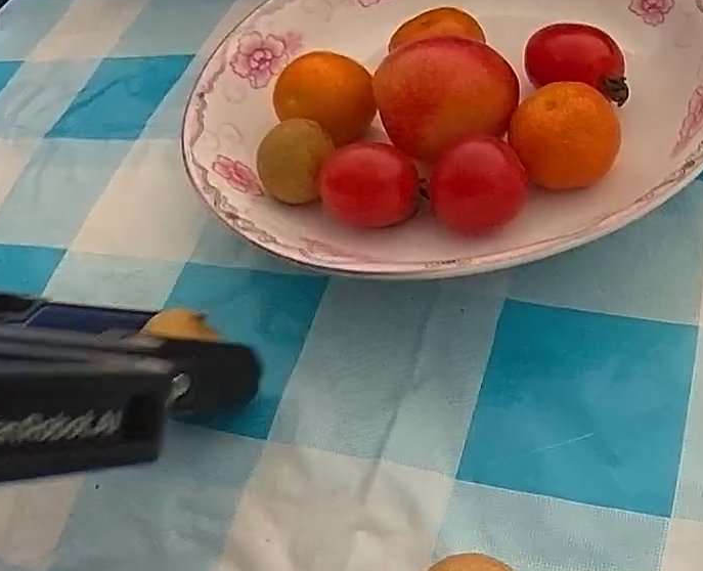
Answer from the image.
**what depth is pixel (595,158) at
Measure in inches. Just the number.**
8.2

**Which is closer: pixel (36,253), pixel (177,556)?**
pixel (177,556)

**So how far is pixel (324,567) from pixel (28,105)? Measure in inches. Just the number.**
11.1

**please estimate depth for pixel (597,112)
Measure in inches. Just the number.**
8.2

**Pixel (324,567) and pixel (486,12): which of them is farther from the lens?**
pixel (486,12)

**Estimate depth: pixel (28,105). Measure in inches. Just the number.**
13.9

